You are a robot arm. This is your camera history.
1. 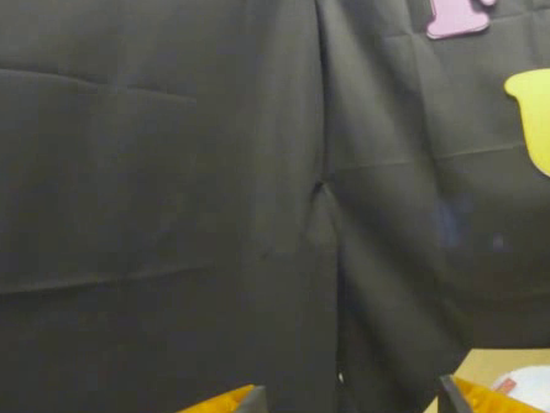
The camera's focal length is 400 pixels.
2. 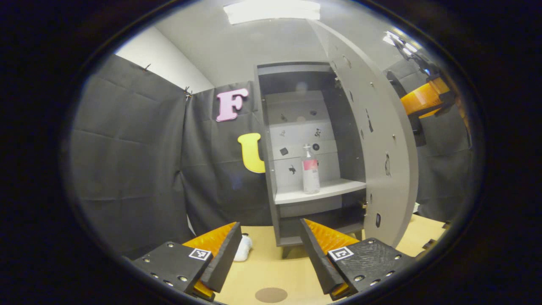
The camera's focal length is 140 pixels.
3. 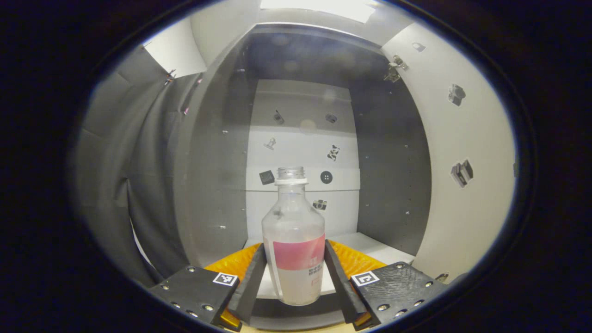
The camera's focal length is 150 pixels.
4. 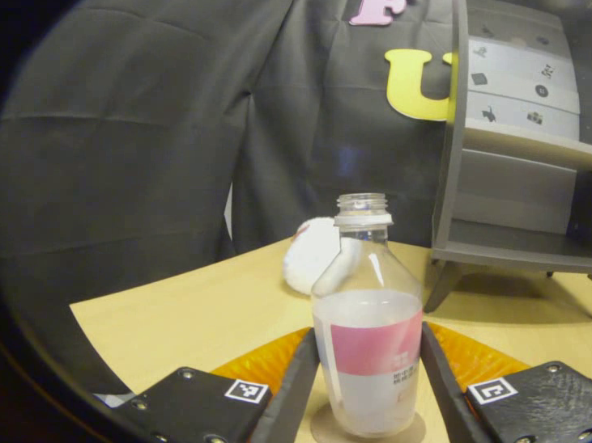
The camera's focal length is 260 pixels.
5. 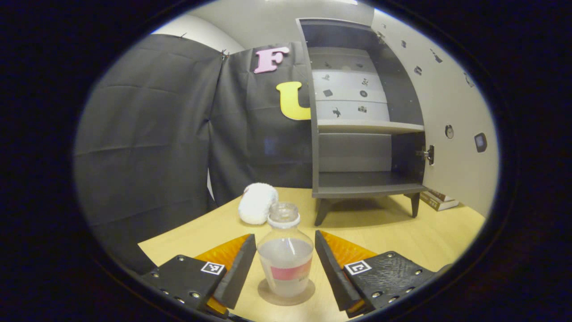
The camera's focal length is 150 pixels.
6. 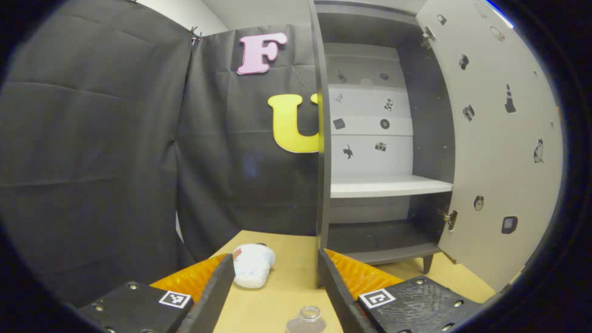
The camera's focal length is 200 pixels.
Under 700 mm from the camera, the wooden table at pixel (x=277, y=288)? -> Yes
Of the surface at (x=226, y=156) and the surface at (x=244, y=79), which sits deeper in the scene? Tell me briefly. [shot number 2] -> The surface at (x=244, y=79) lies farther out.
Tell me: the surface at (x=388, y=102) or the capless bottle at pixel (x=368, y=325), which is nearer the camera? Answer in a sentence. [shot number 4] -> It looks like the capless bottle at pixel (x=368, y=325) is nearer.
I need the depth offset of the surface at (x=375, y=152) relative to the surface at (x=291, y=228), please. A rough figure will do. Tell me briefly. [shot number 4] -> That's about -250 mm.
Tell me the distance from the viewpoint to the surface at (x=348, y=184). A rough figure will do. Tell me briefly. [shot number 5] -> Approximately 436 mm.
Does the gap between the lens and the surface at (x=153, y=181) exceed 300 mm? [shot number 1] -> Yes
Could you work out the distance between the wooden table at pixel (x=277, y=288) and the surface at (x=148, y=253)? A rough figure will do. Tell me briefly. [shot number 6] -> Looks like 699 mm.
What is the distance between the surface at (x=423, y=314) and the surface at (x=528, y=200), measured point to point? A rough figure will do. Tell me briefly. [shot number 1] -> 462 mm or so.
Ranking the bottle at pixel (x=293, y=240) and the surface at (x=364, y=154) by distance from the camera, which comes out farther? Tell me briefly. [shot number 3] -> The surface at (x=364, y=154) is further.
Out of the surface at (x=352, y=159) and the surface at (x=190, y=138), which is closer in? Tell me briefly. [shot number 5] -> Closer: the surface at (x=352, y=159)
